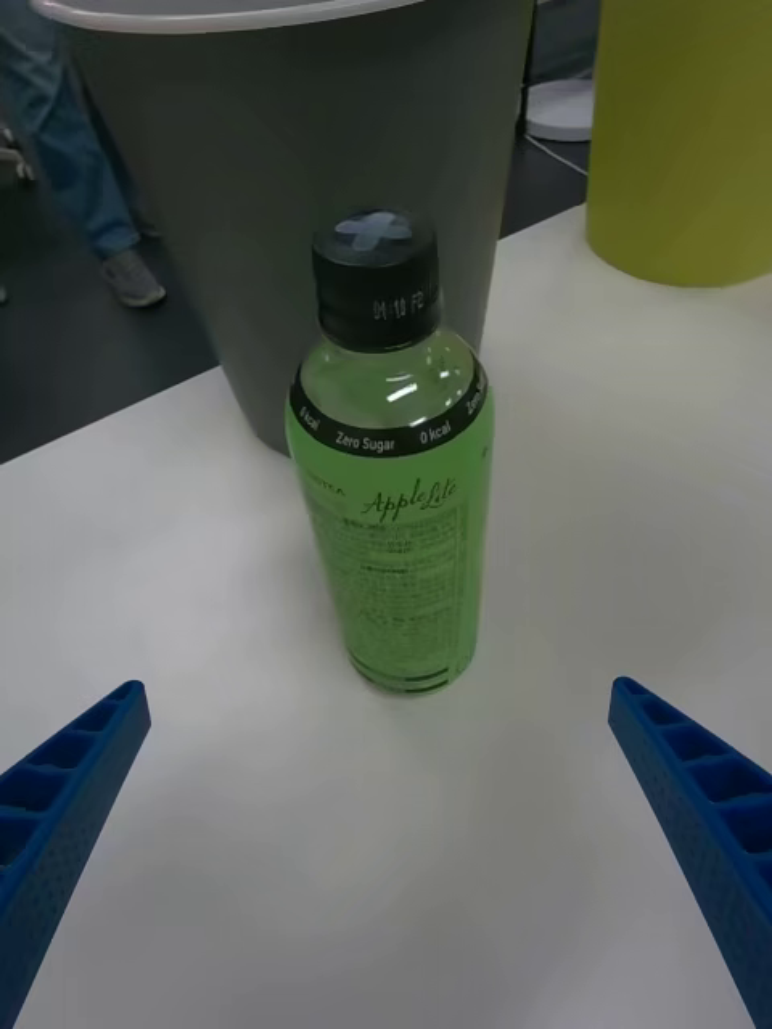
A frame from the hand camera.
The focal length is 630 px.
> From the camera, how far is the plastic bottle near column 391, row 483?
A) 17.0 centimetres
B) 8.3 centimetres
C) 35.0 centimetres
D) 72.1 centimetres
A
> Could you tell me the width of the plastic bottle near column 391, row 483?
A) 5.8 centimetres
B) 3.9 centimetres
A
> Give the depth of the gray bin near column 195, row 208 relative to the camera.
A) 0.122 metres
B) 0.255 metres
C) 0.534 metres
B
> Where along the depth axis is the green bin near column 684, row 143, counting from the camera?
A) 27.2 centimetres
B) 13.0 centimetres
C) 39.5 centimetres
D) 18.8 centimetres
C
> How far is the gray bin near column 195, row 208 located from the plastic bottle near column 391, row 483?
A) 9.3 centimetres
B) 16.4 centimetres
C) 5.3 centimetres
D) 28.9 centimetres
B
